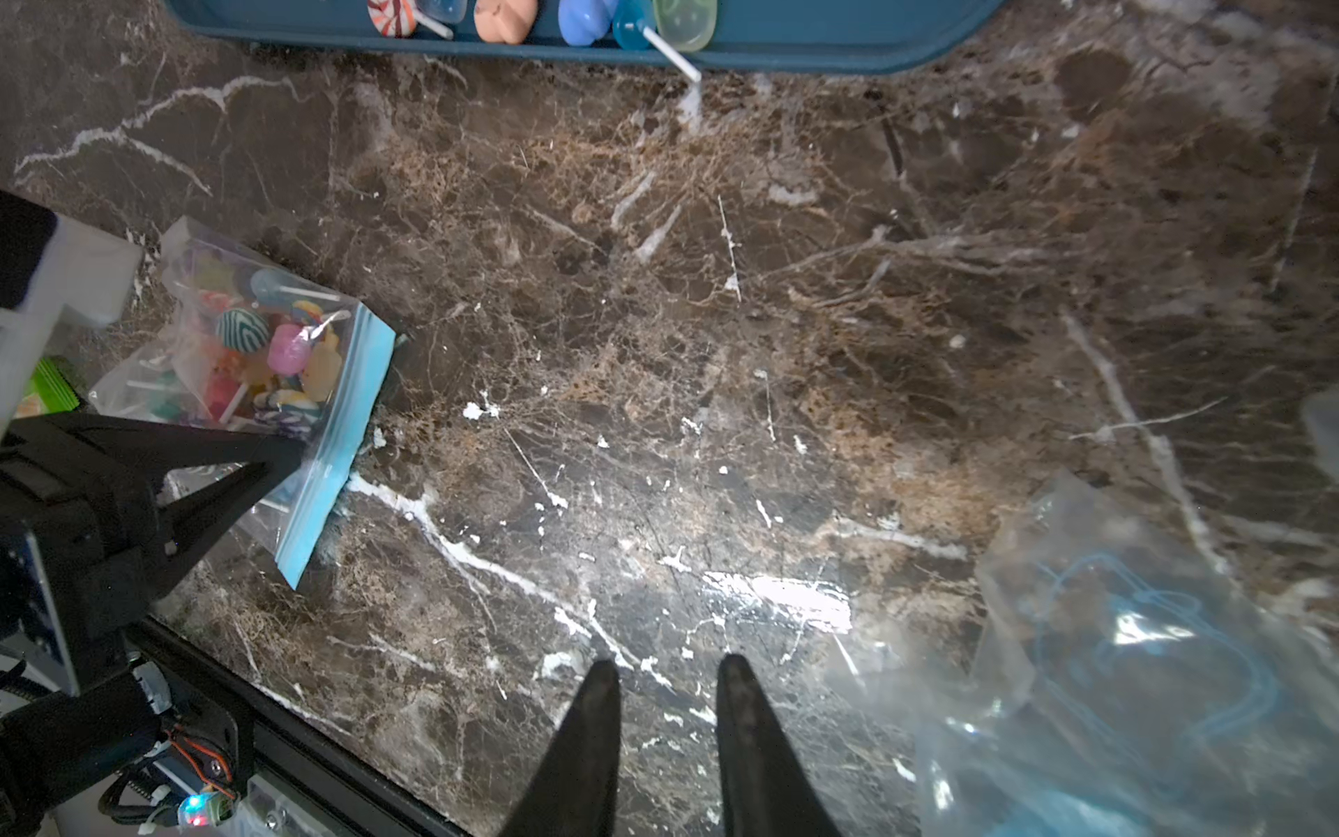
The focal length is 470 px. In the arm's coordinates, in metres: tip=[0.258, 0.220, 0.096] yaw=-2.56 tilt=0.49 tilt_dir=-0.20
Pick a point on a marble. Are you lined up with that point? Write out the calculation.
Marble: at (769, 312)
Where the gripper would land: (752, 532)
Error right in the image ≈ 0.005 m
Error up in the image ≈ 0.076 m
Image right, in the arm's axes = (cos(yaw), sin(yaw)) = (cos(-2.56), sin(-2.56)) = (-0.836, -0.549)
Image up, in the arm's axes = (-sin(yaw), cos(yaw)) = (0.549, -0.836)
Move = error right × image right + error up × image up = 0.005 × (-0.836, -0.549) + 0.076 × (0.549, -0.836) = (0.038, -0.066) m
Target = tip + move = (0.258, 0.220) + (0.038, -0.066) = (0.296, 0.154) m
Length of the move = √(0.038² + (-0.066)²) = 0.076 m
Lined up (within 0.02 m)? 0.076 ≥ 0.02, so no
